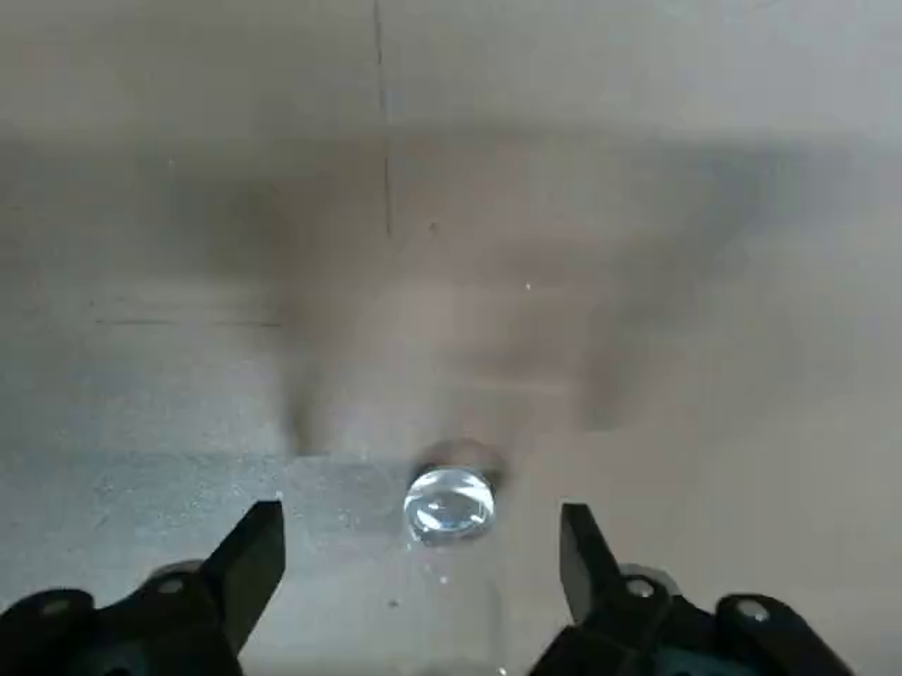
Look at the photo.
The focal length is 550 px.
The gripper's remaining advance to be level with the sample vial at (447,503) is 1.2cm.
